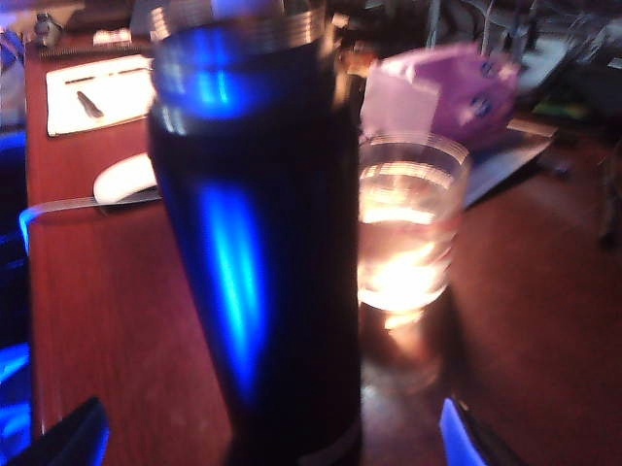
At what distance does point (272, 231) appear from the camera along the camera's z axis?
12.1cm

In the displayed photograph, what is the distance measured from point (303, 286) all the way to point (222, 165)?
0.047 m

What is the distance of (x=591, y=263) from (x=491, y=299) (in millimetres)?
86

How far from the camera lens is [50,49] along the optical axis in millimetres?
945

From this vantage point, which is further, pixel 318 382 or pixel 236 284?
pixel 318 382

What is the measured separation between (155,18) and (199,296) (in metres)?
0.958

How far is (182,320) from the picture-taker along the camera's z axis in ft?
0.967

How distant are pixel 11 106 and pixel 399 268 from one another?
1.131 m

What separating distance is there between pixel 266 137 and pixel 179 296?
0.768 feet

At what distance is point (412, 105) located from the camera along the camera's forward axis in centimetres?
40.8

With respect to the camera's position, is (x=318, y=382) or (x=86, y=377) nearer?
(x=318, y=382)

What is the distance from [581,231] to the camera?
0.346 metres

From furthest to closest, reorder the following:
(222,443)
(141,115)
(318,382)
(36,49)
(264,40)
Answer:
(36,49), (141,115), (222,443), (318,382), (264,40)

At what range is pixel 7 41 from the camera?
43.71 inches

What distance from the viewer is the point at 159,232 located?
1.255 feet

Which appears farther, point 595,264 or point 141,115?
point 141,115

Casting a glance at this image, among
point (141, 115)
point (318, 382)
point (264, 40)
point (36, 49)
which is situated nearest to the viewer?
point (264, 40)

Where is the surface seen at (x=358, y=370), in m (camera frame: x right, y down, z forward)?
(0.018, 0.060, 0.191)

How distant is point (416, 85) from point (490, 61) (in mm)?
108

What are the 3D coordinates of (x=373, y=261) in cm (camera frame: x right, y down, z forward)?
(3.5, 1.9, 27.3)

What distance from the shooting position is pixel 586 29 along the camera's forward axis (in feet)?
2.308

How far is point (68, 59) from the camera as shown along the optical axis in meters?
0.890

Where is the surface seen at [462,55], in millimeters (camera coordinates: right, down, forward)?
(144, -175, 441)
